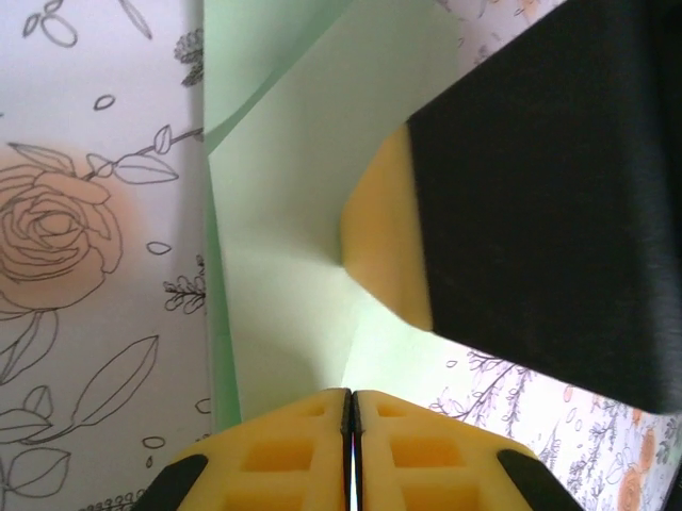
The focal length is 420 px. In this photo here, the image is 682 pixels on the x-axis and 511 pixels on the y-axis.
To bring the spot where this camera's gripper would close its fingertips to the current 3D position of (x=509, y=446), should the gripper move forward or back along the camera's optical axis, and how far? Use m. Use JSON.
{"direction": "back", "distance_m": 0.028}

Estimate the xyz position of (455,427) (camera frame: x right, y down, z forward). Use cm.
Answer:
(1.9, 3.0, 7.1)

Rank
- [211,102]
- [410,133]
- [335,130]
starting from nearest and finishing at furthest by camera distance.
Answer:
1. [410,133]
2. [211,102]
3. [335,130]

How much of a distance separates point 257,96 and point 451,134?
0.056m

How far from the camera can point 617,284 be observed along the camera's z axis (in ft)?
0.162

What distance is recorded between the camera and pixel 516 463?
6.1 centimetres

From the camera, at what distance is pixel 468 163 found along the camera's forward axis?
0.203ft

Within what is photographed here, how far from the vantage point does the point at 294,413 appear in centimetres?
7.7

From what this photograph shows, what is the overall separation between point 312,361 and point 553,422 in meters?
0.147

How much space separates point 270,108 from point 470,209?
0.061 metres

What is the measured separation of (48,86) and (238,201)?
4.1 cm

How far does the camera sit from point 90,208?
0.079 m

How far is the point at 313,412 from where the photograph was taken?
0.262ft

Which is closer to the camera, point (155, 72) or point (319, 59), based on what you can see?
point (155, 72)

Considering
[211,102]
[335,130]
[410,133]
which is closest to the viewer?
[410,133]

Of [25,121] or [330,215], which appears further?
[330,215]

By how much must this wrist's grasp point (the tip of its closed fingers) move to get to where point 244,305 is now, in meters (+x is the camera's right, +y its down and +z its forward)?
(-0.025, -0.023, 0.004)

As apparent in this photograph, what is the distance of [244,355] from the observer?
0.320 ft

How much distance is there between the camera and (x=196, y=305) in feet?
0.300

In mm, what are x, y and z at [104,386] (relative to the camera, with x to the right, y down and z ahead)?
(-47, 26, 80)

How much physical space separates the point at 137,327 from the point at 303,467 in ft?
0.141

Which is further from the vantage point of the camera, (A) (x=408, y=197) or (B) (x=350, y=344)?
(B) (x=350, y=344)

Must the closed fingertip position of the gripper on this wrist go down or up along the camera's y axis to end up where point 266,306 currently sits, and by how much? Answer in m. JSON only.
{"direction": "up", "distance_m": 0.022}

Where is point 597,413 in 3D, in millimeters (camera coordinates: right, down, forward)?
(140, 87, 228)

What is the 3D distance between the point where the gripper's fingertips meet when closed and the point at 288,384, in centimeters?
1.9

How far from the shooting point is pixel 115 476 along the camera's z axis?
0.081 m

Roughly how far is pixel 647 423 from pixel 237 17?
1.118 ft
